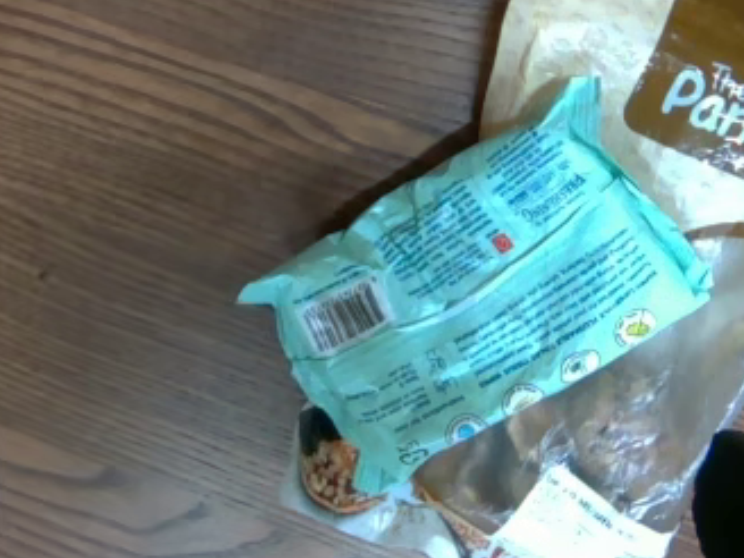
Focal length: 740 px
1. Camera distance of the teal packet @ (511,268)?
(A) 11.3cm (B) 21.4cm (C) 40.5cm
B
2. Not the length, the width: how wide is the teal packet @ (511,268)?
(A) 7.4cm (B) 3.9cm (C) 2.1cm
A
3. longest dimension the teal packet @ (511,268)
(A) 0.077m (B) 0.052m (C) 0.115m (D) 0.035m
C
